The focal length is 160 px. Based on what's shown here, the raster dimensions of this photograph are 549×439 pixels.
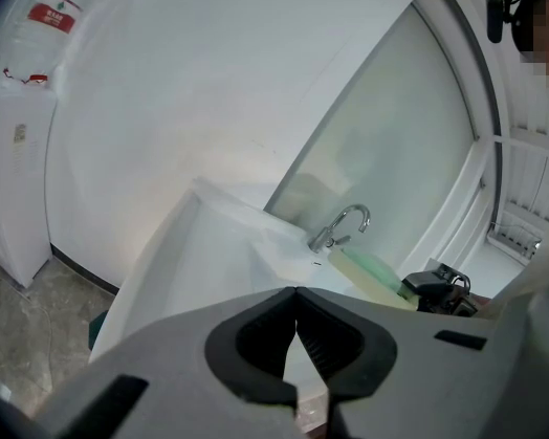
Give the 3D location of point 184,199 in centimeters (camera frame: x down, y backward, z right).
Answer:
(-5.0, -39.1, -23.5)

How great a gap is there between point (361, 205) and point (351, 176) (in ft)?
1.023

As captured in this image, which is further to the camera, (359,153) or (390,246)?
(390,246)

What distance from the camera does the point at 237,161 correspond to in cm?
47.6

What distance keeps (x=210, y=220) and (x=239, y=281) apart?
20.6cm

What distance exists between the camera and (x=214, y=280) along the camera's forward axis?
0.269 meters

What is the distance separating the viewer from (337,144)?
64.5 cm

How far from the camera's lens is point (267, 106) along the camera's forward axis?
414mm

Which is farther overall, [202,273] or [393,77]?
[393,77]

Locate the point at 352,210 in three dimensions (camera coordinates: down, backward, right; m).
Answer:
(-0.033, -0.531, 0.283)

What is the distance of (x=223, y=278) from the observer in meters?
0.286

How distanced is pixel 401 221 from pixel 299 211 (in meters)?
0.855

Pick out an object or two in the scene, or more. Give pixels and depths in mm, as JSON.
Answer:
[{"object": "faucet", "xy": [321, 239], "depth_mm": 602}, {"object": "dish", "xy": [374, 271], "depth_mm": 157}, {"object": "sink", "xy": [194, 242], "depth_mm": 324}]

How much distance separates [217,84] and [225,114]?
9.7 centimetres

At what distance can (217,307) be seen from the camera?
3.17 inches

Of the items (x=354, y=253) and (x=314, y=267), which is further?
(x=314, y=267)

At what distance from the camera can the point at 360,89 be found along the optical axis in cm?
54.2

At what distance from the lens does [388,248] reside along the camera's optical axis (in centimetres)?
106.0
